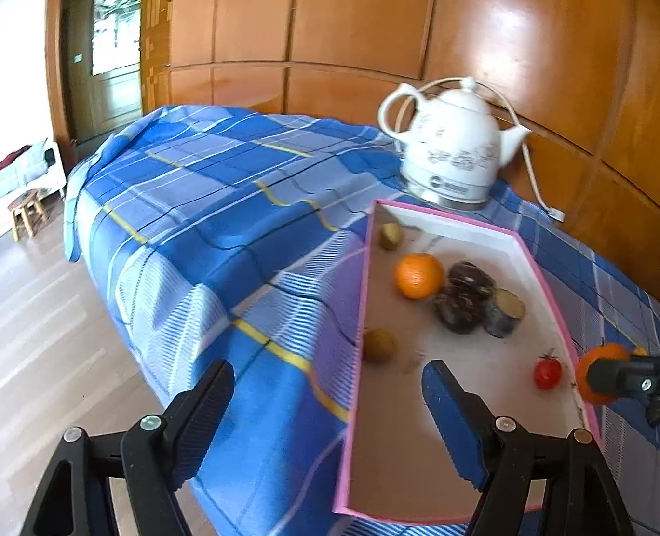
Weighing the white electric kettle at (455, 149) against the red tomato at (547, 373) for camera distance, the nearer is the red tomato.
Between point (219, 239) and the tray at (362, 313), the greater distance from the camera belongs to point (219, 239).
For point (234, 400) versus point (219, 284), the deeper object is point (219, 284).
Seen from the camera, point (384, 274) lies at a depth of twenty-seven centimetres.
The real-world distance between the red tomato at (547, 373) and the tray at (362, 313) is approximately sixteen centimetres.
Relative to the camera, point (499, 176) sits at a depth of fifty-one centimetres.
